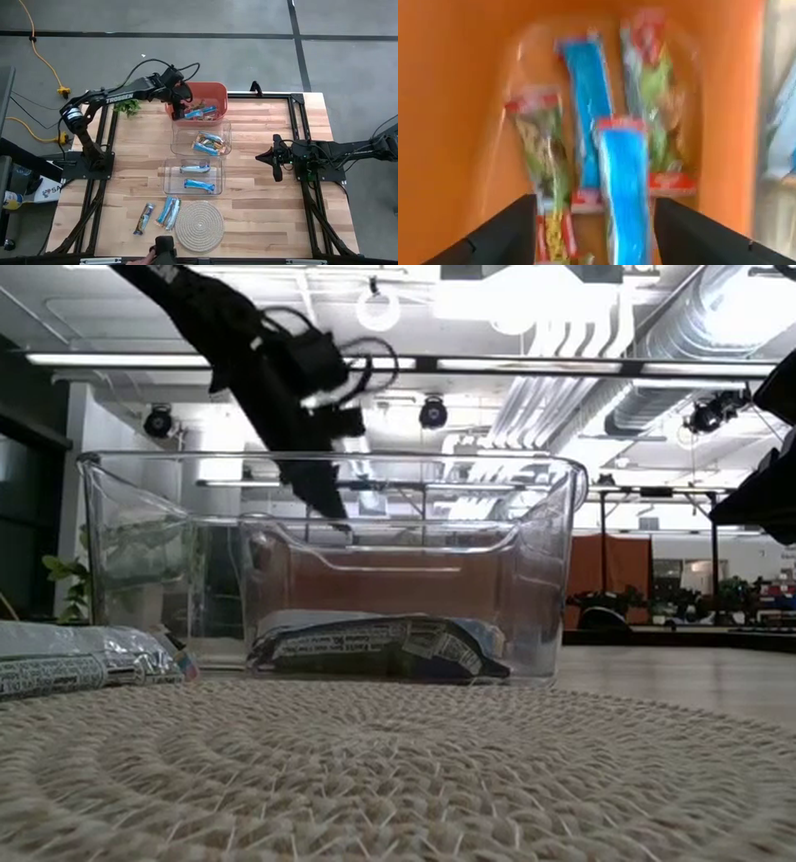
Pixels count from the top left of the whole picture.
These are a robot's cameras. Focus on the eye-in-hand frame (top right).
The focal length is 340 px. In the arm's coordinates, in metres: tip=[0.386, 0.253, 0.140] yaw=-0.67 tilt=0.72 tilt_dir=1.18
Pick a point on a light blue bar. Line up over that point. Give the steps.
Light blue bar: at (627, 215)
Where the gripper would land: (629, 241)
Offset right in the picture ≈ 0.000 m
Offset up in the picture ≈ 0.015 m
Picture right, in the arm's axes = (cos(yaw), sin(yaw)) = (cos(-0.67), sin(-0.67)) = (0.784, -0.621)
Picture up, in the arm's axes = (-sin(yaw), cos(yaw)) = (0.621, 0.784)
Move = offset right × picture right + offset up × picture up = 0.000 × (0.784, -0.621) + 0.015 × (0.621, 0.784) = (0.009, 0.012) m
New position = tip + move = (0.386, 0.253) + (0.009, 0.012) = (0.395, 0.265) m
Distance to move = √(0.009² + 0.012²) = 0.015 m
Lined up to begin with (within 0.02 m)? 0.015 < 0.02, so yes
